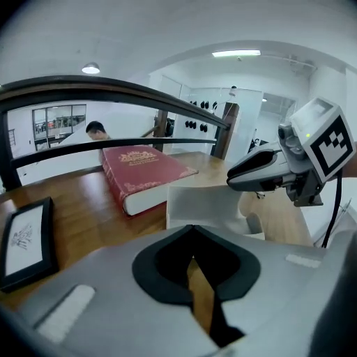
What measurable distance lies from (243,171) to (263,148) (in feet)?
0.182

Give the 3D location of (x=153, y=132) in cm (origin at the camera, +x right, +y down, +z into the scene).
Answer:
(-53.8, -96.6, 211.8)

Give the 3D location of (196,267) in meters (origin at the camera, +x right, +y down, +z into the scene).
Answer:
(0.021, 0.115, 0.110)

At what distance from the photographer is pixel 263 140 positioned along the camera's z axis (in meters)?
3.360

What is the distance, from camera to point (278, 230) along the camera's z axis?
0.513 feet

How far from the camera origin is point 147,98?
1.216ft

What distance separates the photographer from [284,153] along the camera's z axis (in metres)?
0.106

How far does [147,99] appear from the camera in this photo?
37.2 cm

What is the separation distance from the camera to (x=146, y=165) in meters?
0.247

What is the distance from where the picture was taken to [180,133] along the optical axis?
3749 millimetres

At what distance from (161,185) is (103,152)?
0.772 feet

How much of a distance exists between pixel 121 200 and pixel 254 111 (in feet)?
11.100

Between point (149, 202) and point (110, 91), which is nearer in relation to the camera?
point (149, 202)

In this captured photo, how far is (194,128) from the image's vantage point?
3.454m

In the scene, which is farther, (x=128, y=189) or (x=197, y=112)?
(x=197, y=112)

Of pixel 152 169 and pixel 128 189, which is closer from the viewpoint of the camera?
pixel 128 189

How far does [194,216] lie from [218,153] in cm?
117.8
